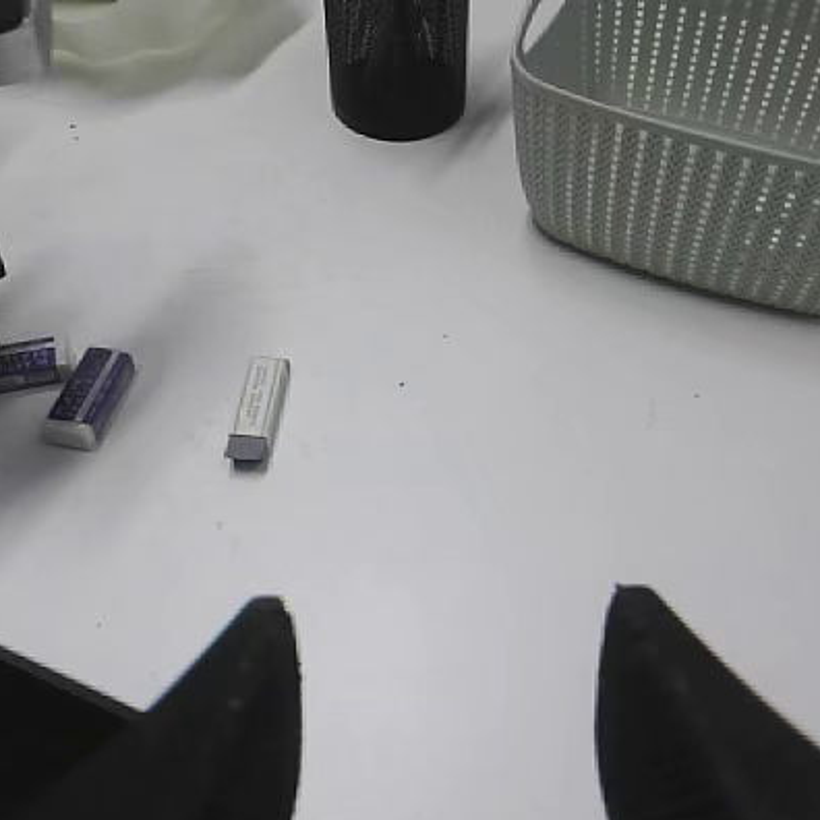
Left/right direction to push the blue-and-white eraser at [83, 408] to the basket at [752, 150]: right.
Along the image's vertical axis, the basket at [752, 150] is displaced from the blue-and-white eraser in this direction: up.
